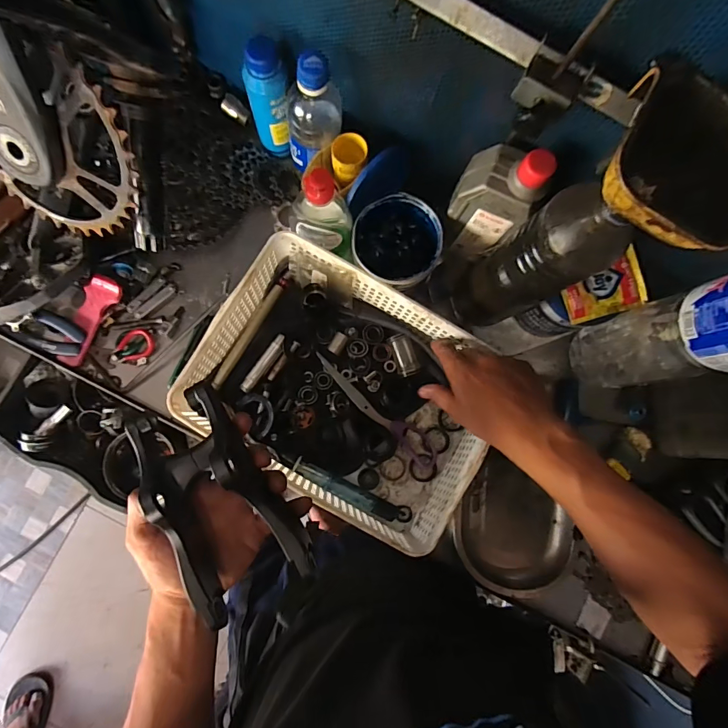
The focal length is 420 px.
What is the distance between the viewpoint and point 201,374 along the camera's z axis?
480 millimetres

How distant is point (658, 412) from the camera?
0.562 meters

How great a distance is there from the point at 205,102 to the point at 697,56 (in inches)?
20.13

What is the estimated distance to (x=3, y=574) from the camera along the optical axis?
115.8cm

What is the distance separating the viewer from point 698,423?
0.517 meters

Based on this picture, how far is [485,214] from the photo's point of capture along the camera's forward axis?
1.556 ft

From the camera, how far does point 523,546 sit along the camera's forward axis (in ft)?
1.741

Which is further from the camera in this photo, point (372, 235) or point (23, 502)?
point (23, 502)

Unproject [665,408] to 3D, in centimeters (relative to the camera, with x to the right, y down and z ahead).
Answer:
(38.0, 5.9, 55.2)

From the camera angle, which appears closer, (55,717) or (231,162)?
(231,162)

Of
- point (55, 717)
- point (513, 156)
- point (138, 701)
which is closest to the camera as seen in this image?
point (138, 701)

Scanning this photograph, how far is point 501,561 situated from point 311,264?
43.8cm

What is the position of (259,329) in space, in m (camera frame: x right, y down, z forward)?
(-0.136, -0.044, 0.534)

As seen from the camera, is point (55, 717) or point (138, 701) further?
point (55, 717)

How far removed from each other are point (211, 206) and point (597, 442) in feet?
1.927

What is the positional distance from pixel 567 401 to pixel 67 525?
4.659ft

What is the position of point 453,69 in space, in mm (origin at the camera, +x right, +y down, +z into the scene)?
(82, -277, 420)

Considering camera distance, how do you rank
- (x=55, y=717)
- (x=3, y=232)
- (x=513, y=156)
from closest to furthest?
(x=513, y=156), (x=3, y=232), (x=55, y=717)

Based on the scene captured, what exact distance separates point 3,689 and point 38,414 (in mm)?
1221

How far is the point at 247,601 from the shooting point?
54.8 centimetres

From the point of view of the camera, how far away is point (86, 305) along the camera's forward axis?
1.668 feet

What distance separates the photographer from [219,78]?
55.7 cm

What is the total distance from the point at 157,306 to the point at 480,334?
42.5cm
